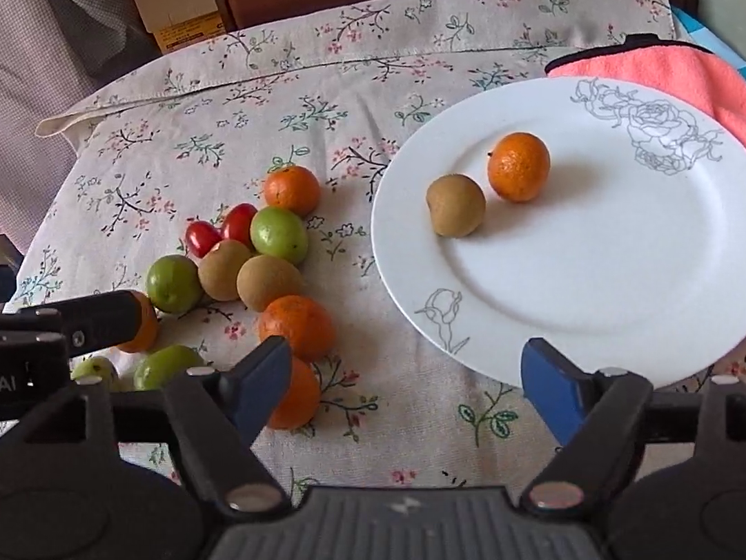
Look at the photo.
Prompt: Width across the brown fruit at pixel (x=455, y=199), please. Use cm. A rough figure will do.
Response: 3

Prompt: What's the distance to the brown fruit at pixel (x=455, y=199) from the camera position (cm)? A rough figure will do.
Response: 24

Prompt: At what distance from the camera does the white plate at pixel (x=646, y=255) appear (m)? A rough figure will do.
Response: 0.22

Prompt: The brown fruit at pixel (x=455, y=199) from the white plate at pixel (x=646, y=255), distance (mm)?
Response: 94

